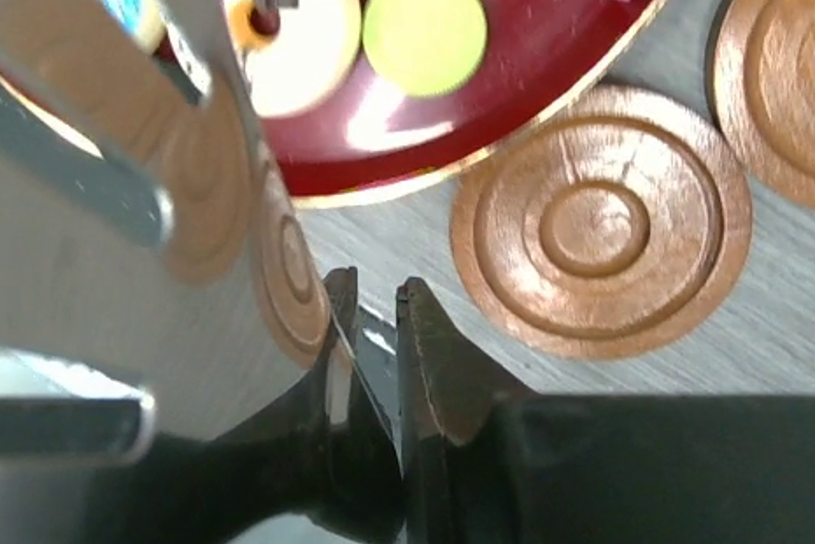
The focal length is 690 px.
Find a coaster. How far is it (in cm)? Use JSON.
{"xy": [600, 236], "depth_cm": 25.9}
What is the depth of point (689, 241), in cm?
25.1
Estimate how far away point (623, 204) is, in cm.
25.4
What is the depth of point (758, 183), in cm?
24.8
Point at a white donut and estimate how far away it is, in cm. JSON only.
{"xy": [297, 65], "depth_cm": 22.9}
